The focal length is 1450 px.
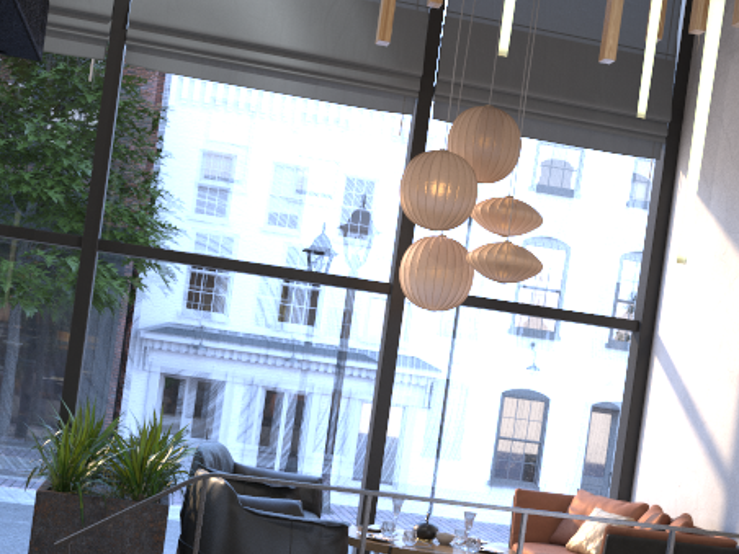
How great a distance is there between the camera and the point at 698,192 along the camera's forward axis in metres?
9.80

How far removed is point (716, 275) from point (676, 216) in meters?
1.06

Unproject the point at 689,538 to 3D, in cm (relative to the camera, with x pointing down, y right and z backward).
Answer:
(147, 179, -795)

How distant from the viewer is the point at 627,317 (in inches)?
412

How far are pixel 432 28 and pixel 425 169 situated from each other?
193 cm

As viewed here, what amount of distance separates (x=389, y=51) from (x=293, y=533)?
3.76 m

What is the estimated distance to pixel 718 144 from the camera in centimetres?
958

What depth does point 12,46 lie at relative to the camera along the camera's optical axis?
1951mm

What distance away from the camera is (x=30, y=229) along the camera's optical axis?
384 inches

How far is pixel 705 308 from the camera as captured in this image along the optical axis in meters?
9.33

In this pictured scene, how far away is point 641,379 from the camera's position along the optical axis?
33.6 ft

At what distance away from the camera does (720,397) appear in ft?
29.0

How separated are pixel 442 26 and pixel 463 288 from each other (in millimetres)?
2112

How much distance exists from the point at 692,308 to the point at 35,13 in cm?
813

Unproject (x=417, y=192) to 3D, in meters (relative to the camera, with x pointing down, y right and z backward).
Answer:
(-0.49, 0.29, -8.54)

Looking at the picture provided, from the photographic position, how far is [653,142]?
34.0 feet

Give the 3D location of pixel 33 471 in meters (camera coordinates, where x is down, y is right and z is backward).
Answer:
(1.05, -1.79, -7.89)
